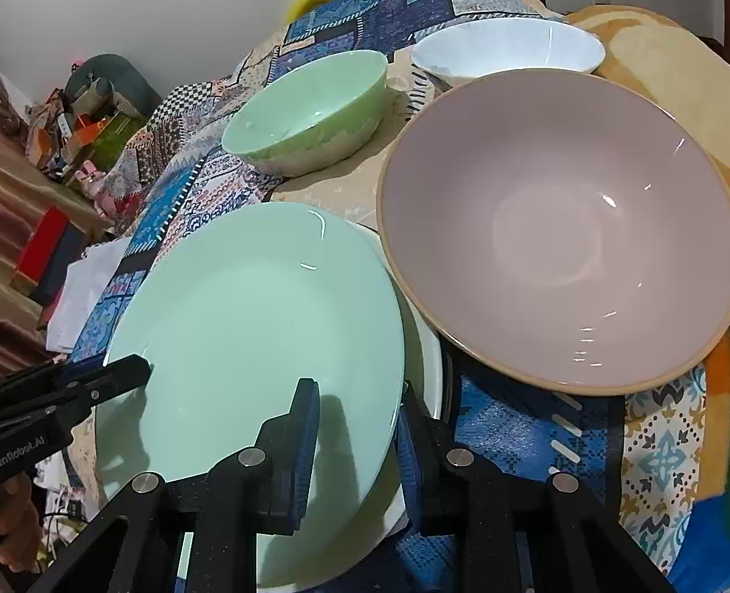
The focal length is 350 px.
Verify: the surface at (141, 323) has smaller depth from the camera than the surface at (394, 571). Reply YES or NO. NO
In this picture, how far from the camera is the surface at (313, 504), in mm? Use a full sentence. The surface at (313, 504) appears at a camera distance of 101 millimetres.
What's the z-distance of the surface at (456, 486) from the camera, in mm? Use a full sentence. In camera coordinates, the surface at (456, 486) has a depth of 71 millimetres.
